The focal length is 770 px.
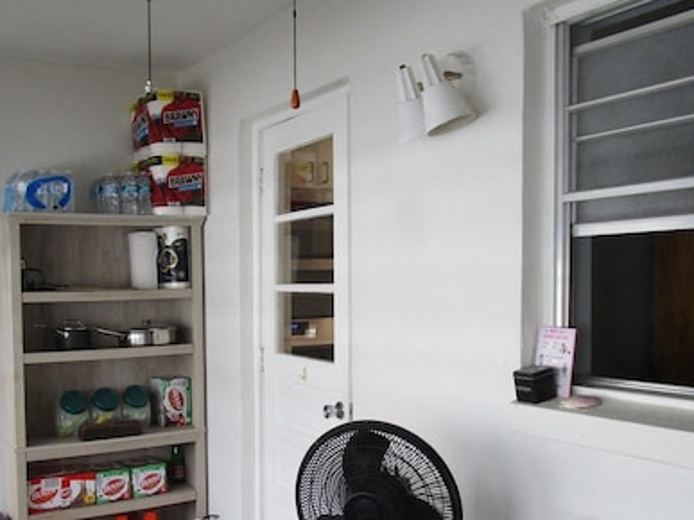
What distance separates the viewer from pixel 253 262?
3321 millimetres

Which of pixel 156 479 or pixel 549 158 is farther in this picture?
pixel 156 479

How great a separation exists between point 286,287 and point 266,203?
1.26 ft

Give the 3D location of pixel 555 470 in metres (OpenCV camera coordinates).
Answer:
(0.51, 0.52, 1.91)

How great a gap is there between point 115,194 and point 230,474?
1.39 meters

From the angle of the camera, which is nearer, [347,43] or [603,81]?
[603,81]

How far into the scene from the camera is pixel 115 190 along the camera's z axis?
11.6 feet

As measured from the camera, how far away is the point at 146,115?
354 centimetres

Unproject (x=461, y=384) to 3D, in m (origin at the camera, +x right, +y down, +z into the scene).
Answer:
(0.32, 0.35, 2.18)

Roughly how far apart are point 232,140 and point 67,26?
0.80 m

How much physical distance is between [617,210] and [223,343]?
2.02m

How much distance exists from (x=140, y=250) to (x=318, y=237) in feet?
3.45

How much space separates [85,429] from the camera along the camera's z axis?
335cm

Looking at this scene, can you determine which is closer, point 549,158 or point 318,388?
point 549,158

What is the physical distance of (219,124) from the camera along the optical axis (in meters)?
3.52

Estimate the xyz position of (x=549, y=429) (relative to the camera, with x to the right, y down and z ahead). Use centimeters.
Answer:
(49, 42, 191)

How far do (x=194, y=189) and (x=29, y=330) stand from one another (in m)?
1.02

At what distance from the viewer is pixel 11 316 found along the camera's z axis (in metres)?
3.19

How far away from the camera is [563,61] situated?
207cm

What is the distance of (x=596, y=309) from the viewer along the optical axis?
6.60ft

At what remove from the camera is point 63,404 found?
342 cm

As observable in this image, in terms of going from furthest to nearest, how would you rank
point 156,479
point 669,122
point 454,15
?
1. point 156,479
2. point 454,15
3. point 669,122

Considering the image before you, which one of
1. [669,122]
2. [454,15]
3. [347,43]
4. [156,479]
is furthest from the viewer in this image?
[156,479]
